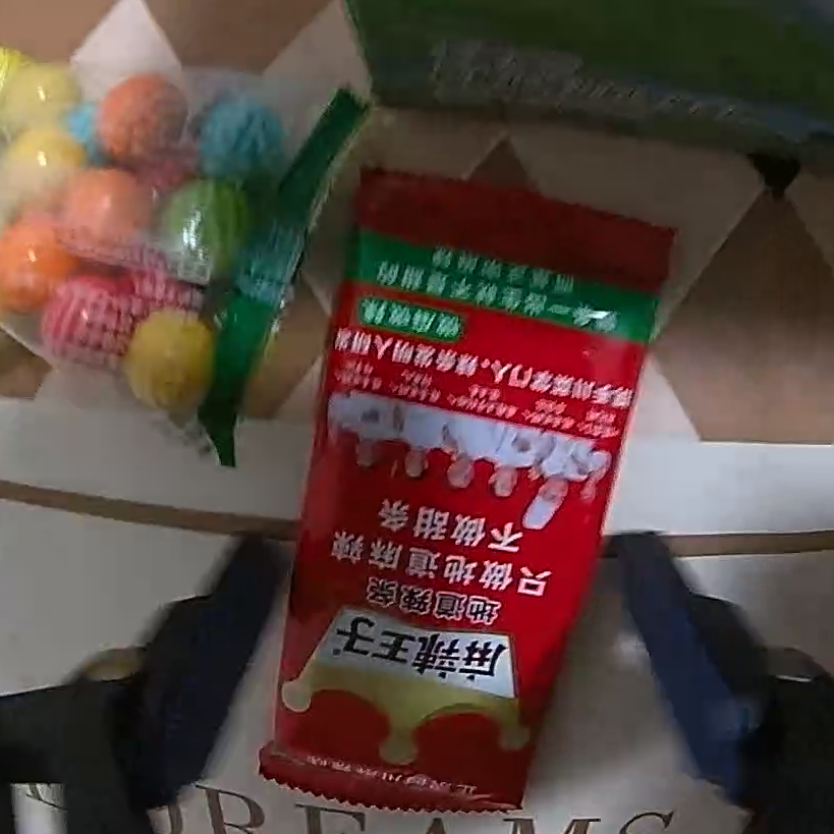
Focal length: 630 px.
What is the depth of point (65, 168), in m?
0.098
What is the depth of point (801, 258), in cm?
11.8
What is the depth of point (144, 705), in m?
0.066
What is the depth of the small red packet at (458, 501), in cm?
11.8
